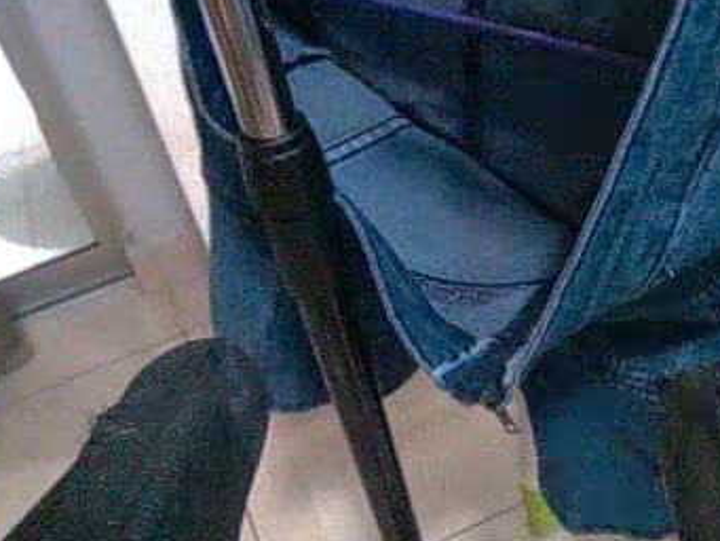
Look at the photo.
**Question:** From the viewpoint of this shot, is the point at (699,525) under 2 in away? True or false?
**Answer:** false

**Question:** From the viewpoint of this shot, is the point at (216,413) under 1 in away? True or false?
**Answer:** false

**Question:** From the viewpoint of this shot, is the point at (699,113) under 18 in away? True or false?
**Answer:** true

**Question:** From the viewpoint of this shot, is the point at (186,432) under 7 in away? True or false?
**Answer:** true

